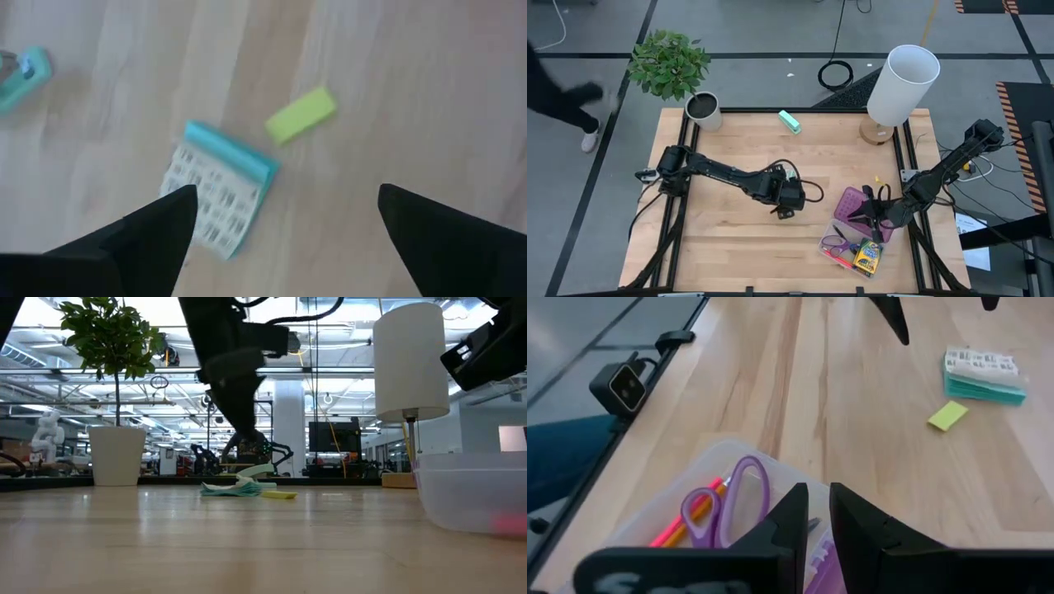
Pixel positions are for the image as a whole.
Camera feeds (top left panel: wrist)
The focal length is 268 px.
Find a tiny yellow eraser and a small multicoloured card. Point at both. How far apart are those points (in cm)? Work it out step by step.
Tiny yellow eraser: pixel (301, 115), depth ≈ 18.0 cm
Small multicoloured card: pixel (216, 188), depth ≈ 18.9 cm
Gap in the image plane ≈ 7.8 cm
Depth gap = 18.9 − 18.0 = 0.9 cm
Distance = √(gap in the image plane² + depth gap²) = √(7.8² + 0.9²) = 7.9 cm
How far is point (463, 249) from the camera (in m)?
0.067
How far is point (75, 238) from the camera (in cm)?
24.2
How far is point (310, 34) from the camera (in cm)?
18.5
